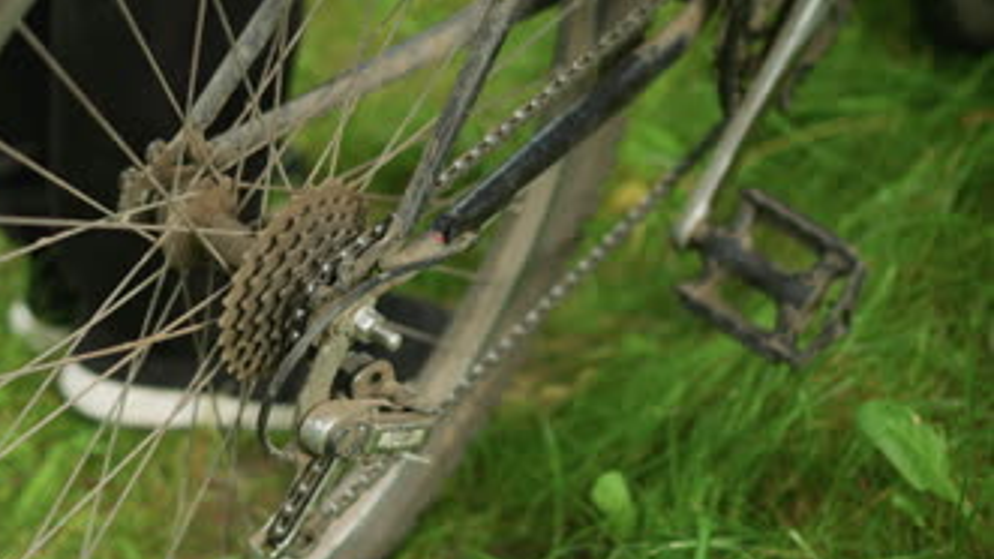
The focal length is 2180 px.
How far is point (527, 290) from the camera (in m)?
1.147
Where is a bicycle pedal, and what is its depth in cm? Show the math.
Position in the image: (782, 287)
Edges: (695, 238), (851, 320)
Size in pixels = sqrt((851 - 695)**2 + (320 - 238)**2) = 176 px
Real size ~ 9.0 cm
Distance = focal length * real size / size in pixels = 2180 * 9.0 / 176 = 111.5 cm
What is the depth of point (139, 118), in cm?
107.2
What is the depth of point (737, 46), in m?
1.094
